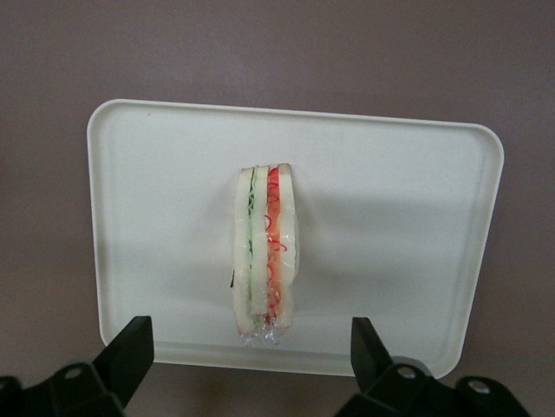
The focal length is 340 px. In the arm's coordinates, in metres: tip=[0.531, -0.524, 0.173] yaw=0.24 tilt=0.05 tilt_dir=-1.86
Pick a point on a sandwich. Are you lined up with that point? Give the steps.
Sandwich: pixel (264, 255)
Going straight down, the gripper lands at: (266, 254)
Gap right in the picture ≈ -0.001 m
Gap up in the picture ≈ -0.002 m
Picture right, in the arm's axes = (cos(yaw), sin(yaw)) = (cos(0.24), sin(0.24)) = (0.971, 0.238)
Picture up, in the arm's axes = (-sin(yaw), cos(yaw)) = (-0.238, 0.971)
Move = gap right × picture right + gap up × picture up = -0.001 × (0.971, 0.238) + (-0.002) × (-0.238, 0.971) = (0.000, -0.002) m
Goal = tip + move = (0.531, -0.524) + (0.000, -0.002) = (0.531, -0.526) m
Length of the move = √(0.000² + (-0.002)²) = 0.002 m
Lined up (within 0.02 m)? 0.002 < 0.02, so yes
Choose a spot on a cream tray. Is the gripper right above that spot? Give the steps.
Cream tray: pixel (157, 200)
Going straight down, the gripper lands at: (266, 254)
Gap right in the picture ≈ -0.109 m
Gap up in the picture ≈ 0.032 m
Picture right, in the arm's axes = (cos(yaw), sin(yaw)) = (cos(0.24), sin(0.24)) = (0.971, 0.238)
Picture up, in the arm's axes = (-sin(yaw), cos(yaw)) = (-0.238, 0.971)
Move = gap right × picture right + gap up × picture up = -0.109 × (0.971, 0.238) + 0.032 × (-0.238, 0.971) = (-0.113, 0.005) m
Goal = tip + move = (0.531, -0.524) + (-0.113, 0.005) = (0.418, -0.519) m
Length of the move = √((-0.113)² + 0.005²) = 0.113 m
Lined up (within 0.02 m)? 0.113 ≥ 0.02, so no
